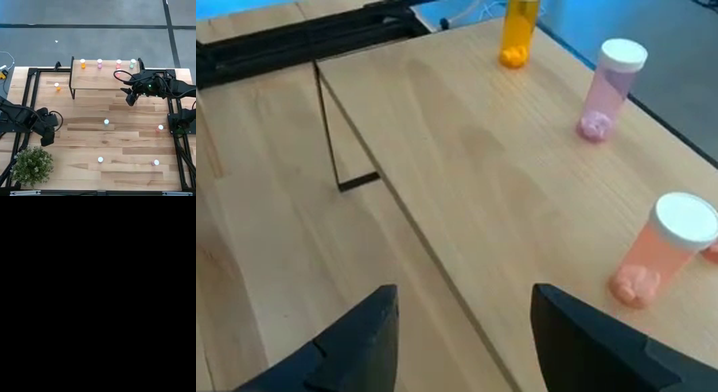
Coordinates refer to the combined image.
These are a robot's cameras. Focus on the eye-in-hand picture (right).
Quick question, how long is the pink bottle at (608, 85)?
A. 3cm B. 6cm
B. 6cm
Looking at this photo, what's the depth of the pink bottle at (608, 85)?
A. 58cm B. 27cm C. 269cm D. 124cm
B. 27cm
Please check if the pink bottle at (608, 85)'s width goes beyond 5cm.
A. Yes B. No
B. No
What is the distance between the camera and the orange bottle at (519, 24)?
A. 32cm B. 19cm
A. 32cm
